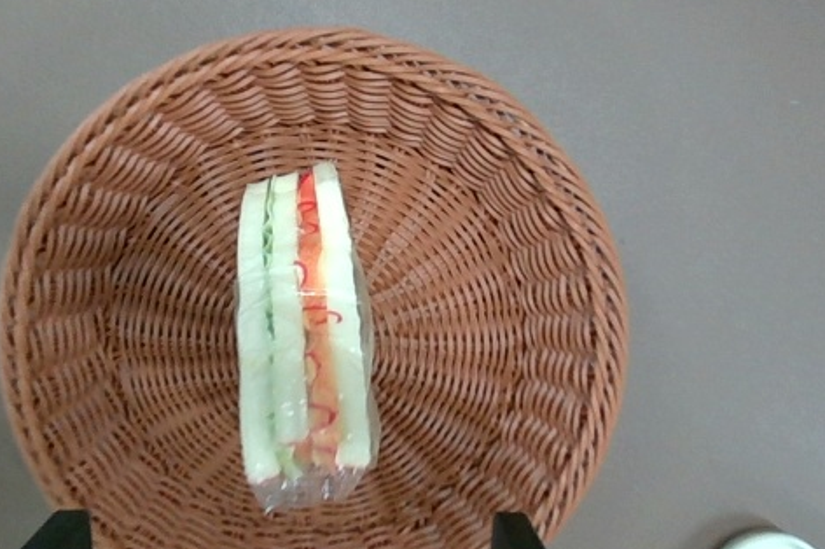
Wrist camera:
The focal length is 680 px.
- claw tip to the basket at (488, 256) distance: 0.217 m
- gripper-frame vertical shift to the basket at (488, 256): up 0.046 m
